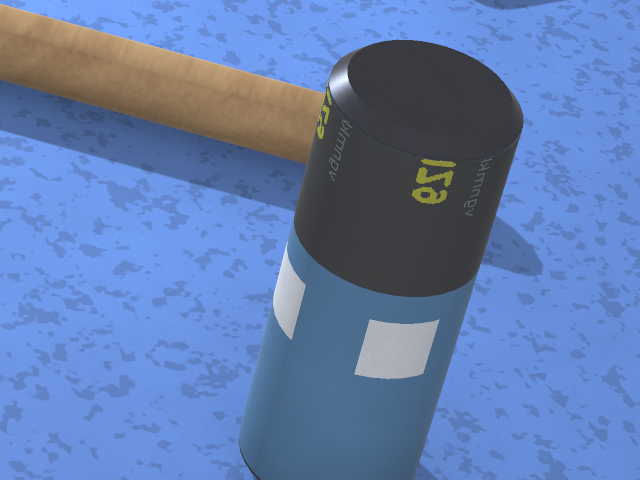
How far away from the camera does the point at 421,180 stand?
67.9 centimetres

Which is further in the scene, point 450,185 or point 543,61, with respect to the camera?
point 543,61

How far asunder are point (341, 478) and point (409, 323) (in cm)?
5.7

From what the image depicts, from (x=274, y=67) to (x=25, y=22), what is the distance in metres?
0.101

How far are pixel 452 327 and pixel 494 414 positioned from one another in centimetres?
9.2

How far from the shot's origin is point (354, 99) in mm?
682

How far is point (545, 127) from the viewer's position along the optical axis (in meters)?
0.944

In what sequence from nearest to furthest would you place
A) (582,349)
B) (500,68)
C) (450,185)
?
(450,185), (582,349), (500,68)

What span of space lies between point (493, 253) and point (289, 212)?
0.069 m

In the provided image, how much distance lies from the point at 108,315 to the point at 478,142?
0.171 metres

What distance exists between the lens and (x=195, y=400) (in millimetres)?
781

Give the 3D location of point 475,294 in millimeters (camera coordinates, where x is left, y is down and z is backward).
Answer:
(-51, 18, -854)

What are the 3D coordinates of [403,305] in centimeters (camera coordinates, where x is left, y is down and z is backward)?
(-2.2, 1.8, -70.3)

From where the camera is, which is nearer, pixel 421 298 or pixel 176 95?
pixel 421 298

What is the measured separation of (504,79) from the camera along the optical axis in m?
0.965

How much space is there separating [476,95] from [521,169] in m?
0.226

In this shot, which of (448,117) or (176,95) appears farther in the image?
(176,95)

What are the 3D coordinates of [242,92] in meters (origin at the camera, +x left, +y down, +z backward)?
(0.026, -0.049, -0.877)

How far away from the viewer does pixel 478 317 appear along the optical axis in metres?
0.844

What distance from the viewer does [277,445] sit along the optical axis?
0.741m

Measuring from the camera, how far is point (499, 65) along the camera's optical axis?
972 mm

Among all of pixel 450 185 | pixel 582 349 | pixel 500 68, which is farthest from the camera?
pixel 500 68

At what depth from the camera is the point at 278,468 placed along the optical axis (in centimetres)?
74.4
